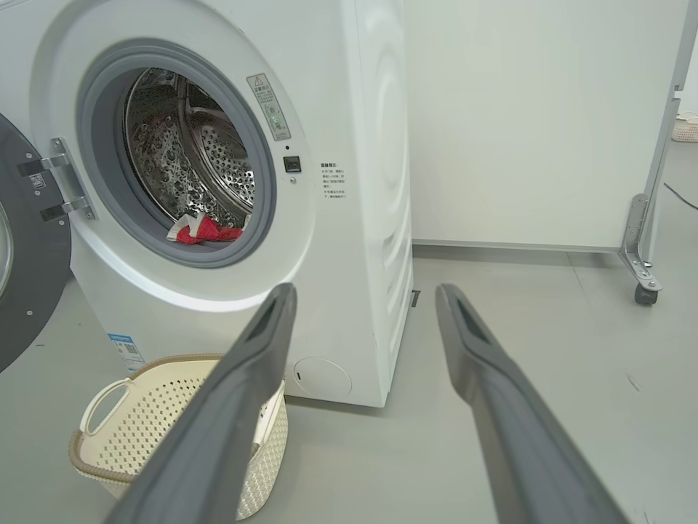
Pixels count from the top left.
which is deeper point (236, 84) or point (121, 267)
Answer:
Point (121, 267).
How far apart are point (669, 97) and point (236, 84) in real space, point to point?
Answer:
89.6 centimeters.
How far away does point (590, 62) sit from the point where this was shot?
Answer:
76.8 centimeters.
